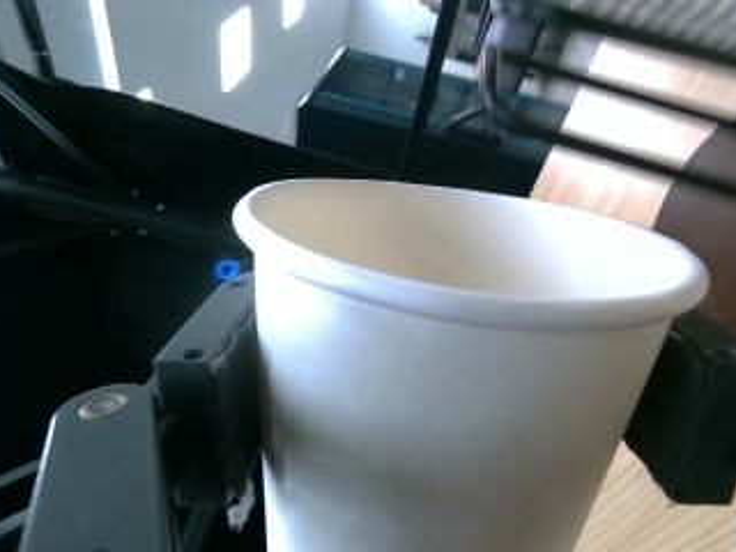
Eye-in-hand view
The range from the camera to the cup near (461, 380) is 0.05 m.
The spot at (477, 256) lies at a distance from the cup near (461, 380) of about 0.07 m.
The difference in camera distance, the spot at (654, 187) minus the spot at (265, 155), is -1.16 m.
